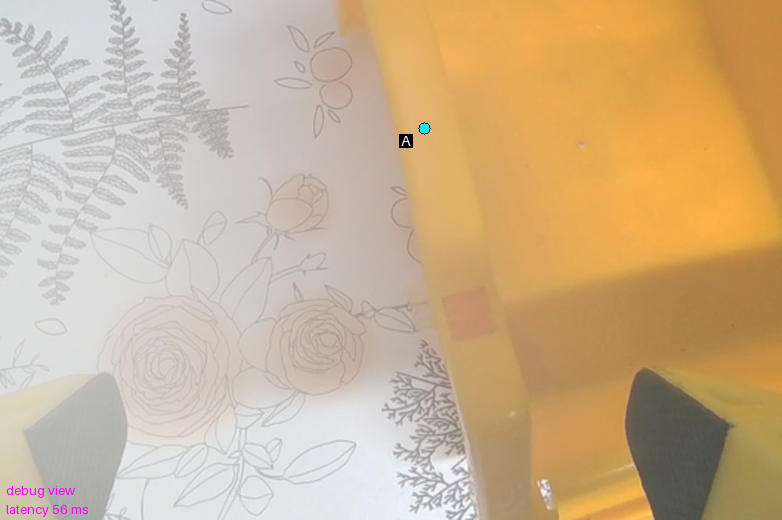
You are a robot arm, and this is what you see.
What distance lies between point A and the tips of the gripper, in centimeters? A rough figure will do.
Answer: 4 centimeters in a straight line.
